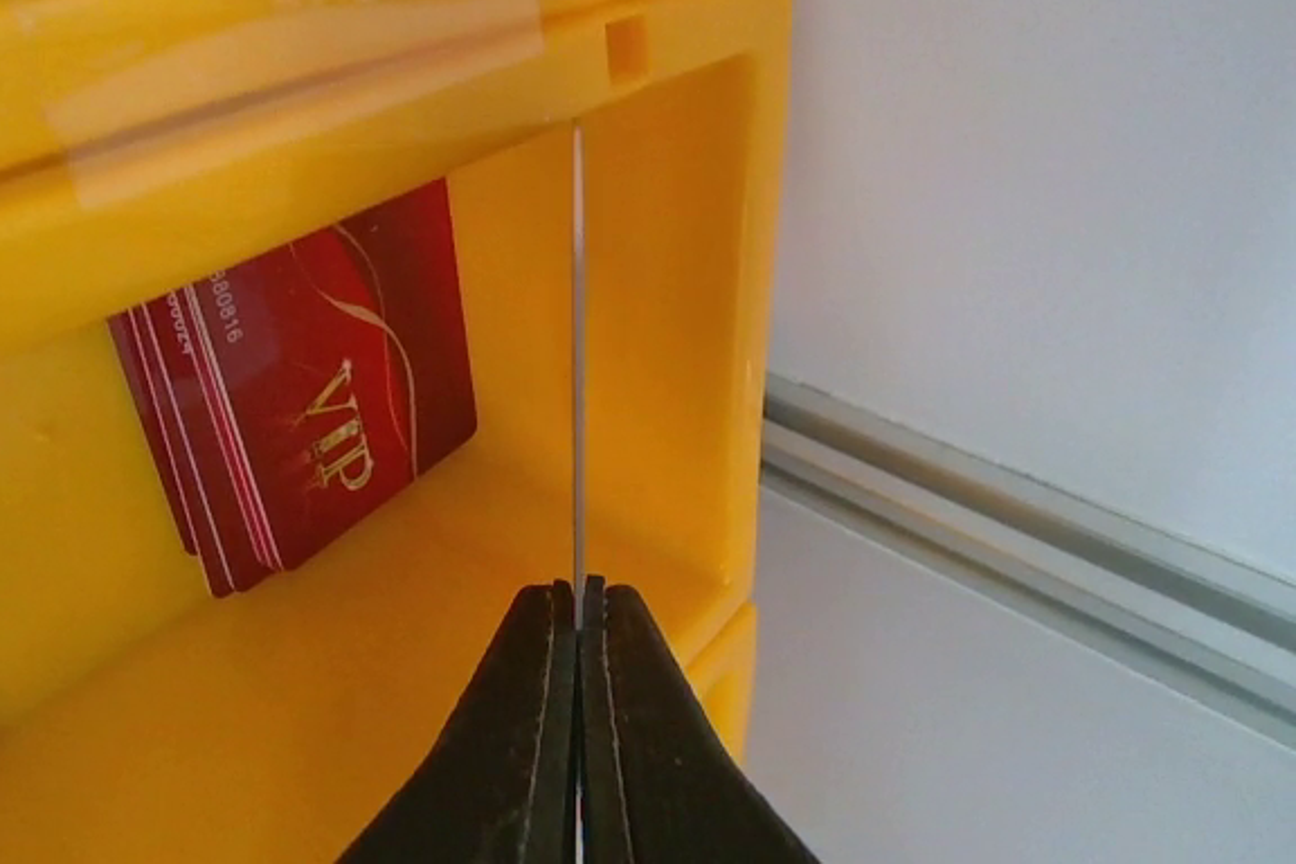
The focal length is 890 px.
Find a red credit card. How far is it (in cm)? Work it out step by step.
Pixel: (298, 379)
Opposite edges: (155, 461), (465, 333)
Apparent span = √((465 - 155)² + (461 - 333)²) = 335 px
Actual span ≈ 6.4 cm
Distance from the camera = focal length × actual span / apparent span = 890 × 6.4 / 335 = 17.0 cm
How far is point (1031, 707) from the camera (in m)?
0.244
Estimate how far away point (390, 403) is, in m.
0.175
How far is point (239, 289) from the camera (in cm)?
14.0
